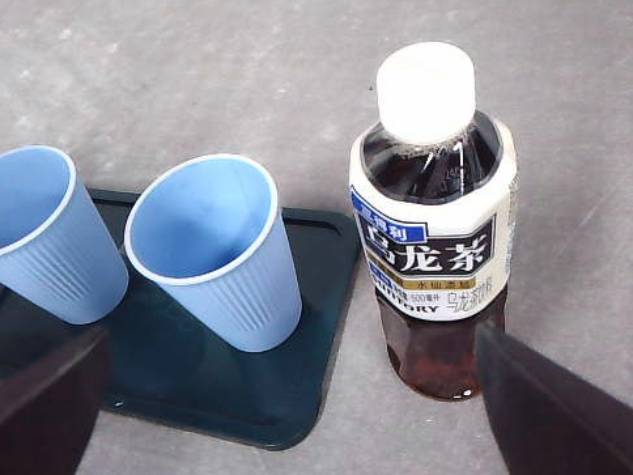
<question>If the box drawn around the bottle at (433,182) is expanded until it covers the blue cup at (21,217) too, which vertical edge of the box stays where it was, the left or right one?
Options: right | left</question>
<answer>right</answer>
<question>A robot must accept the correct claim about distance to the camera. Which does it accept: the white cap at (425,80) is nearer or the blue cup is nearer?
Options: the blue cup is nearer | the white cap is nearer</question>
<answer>the white cap is nearer</answer>
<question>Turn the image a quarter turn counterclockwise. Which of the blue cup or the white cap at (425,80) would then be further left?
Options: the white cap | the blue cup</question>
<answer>the white cap</answer>
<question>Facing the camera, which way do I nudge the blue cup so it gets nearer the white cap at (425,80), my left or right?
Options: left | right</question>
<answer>left</answer>
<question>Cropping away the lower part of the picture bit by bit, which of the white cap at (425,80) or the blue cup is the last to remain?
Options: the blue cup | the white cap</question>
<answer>the white cap</answer>
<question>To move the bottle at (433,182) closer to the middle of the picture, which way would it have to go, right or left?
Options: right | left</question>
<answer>left</answer>
